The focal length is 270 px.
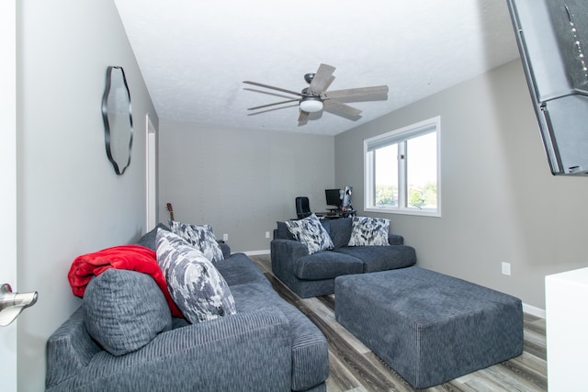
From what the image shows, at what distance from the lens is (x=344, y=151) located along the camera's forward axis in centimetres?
547

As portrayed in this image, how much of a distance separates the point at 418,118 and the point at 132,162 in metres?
3.44

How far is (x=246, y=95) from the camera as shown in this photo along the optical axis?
11.4 ft

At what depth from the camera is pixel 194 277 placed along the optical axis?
116cm

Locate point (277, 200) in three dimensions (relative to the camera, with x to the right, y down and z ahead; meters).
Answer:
(-0.31, 0.09, 5.36)

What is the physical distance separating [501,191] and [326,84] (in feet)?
6.80

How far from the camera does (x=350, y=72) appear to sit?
2.85 metres

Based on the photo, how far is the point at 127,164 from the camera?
84.3 inches

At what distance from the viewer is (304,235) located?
3.44m

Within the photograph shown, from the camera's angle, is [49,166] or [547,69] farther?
[49,166]

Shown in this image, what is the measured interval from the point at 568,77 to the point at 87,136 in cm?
171

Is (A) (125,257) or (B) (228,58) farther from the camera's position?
(B) (228,58)

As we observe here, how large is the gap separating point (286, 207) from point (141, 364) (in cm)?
453

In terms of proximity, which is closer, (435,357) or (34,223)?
(34,223)

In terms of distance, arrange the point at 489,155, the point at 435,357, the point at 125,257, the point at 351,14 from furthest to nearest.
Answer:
the point at 489,155
the point at 351,14
the point at 435,357
the point at 125,257

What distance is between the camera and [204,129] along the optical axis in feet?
15.9

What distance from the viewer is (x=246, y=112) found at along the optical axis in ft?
13.8

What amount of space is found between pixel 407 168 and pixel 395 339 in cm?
292

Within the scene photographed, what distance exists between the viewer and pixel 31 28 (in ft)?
2.90

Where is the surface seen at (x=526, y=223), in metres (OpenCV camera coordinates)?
(2.20, 0.26, 2.59)

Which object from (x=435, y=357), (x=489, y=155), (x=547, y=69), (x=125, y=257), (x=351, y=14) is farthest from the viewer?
(x=489, y=155)

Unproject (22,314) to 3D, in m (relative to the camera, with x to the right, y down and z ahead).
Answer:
(-0.80, 0.35, 0.80)

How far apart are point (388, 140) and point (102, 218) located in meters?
3.86
